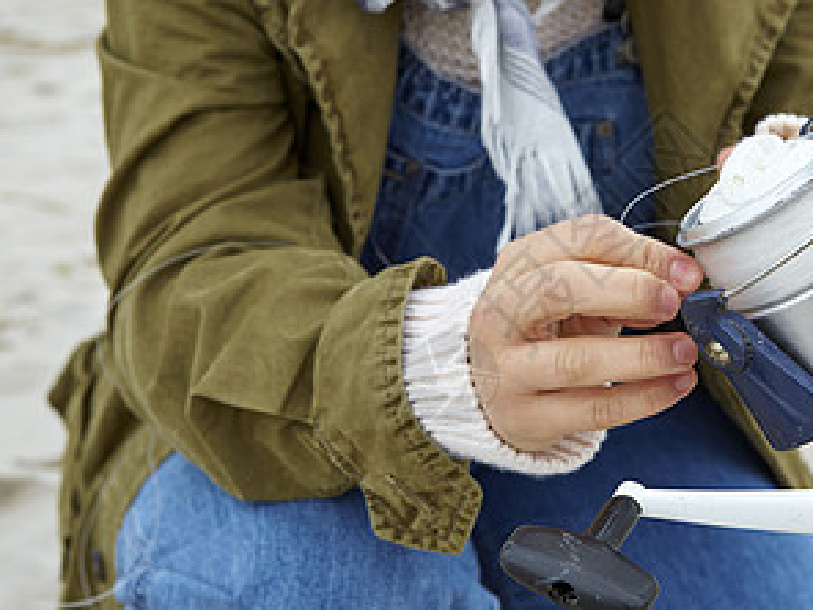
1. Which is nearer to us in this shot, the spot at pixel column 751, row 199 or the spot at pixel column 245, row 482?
spot at pixel column 751, row 199
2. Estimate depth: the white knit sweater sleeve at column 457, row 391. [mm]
844
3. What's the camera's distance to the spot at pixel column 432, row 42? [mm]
1036
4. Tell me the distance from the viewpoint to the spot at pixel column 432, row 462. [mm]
875
